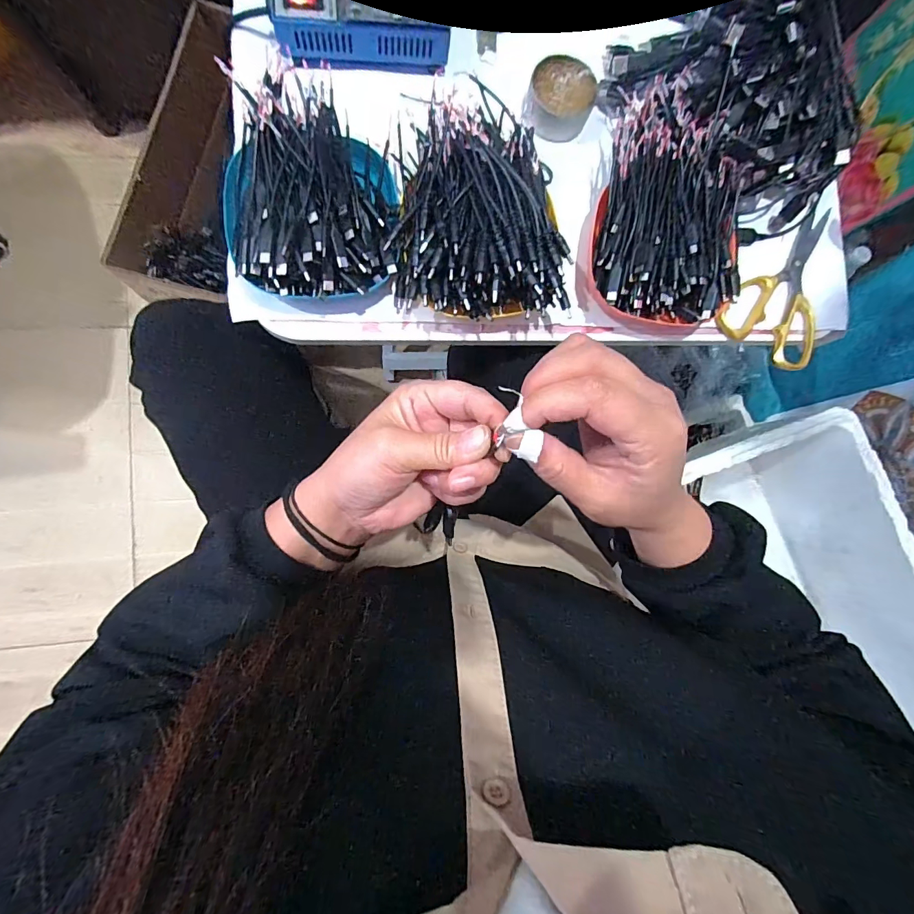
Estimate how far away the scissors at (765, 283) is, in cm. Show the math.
Opposite edges: (830, 209), (727, 339)
Physical span across the line of sight ≈ 17.0 cm
Span in pixels = √((830 − 727)² + (339 − 209)²) = 166 px
Focal length ≈ 430 px
Distance from the camera = focal length × physical span / span in pixels = 430 × 17.0 / 166 = 44.0 cm
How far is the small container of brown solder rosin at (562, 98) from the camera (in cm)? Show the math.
Opposite edges: (562, 54), (562, 142)
Physical span across the line of sight ≈ 8.3 cm
Span in pixels = 142 − 54 = 88 px
Distance from the camera = focal length × physical span / span in pixels = 430 × 8.3 / 88 = 40.6 cm
